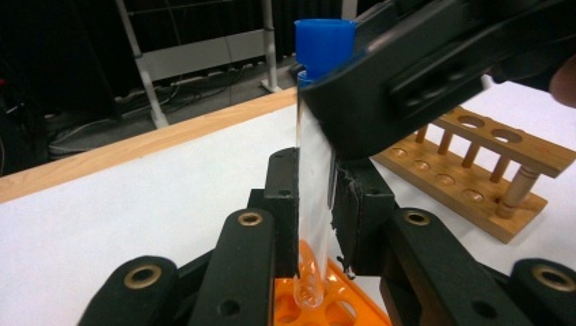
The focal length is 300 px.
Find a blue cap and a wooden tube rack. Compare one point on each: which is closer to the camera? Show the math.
Blue cap: at (325, 35), depth ≈ 6.8 cm
Wooden tube rack: at (495, 201), depth ≈ 27.9 cm
Depths: 6.8 < 27.9
Closer: blue cap
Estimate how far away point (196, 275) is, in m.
0.07
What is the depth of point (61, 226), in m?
0.30
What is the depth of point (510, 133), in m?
0.25
